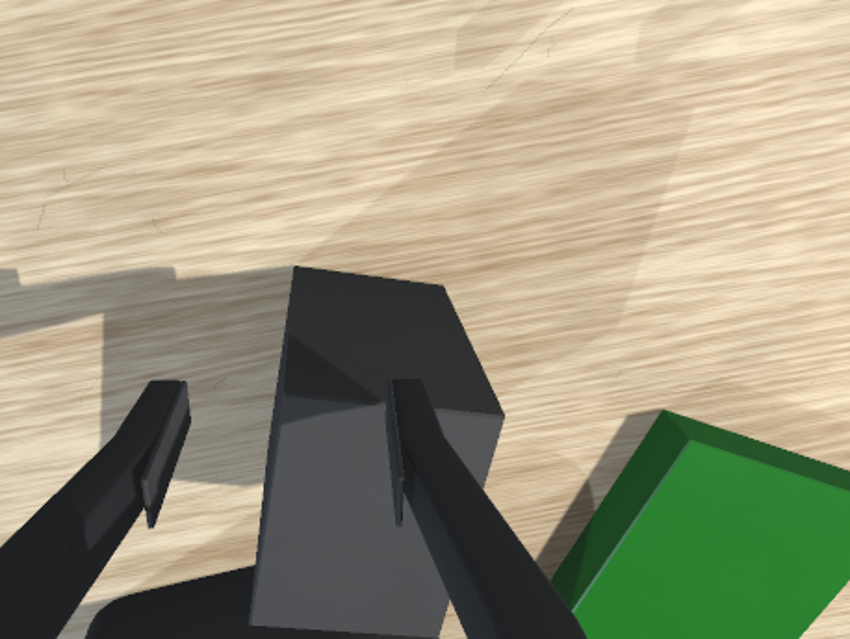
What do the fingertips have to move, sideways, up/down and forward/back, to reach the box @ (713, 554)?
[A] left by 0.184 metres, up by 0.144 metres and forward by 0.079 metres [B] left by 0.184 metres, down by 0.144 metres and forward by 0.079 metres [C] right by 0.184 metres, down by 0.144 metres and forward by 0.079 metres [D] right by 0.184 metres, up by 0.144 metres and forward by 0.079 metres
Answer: [C]
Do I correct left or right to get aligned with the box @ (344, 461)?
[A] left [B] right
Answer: [B]
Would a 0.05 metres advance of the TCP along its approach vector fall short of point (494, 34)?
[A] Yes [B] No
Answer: [A]
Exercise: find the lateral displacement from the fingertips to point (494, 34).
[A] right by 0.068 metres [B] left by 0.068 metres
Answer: [A]
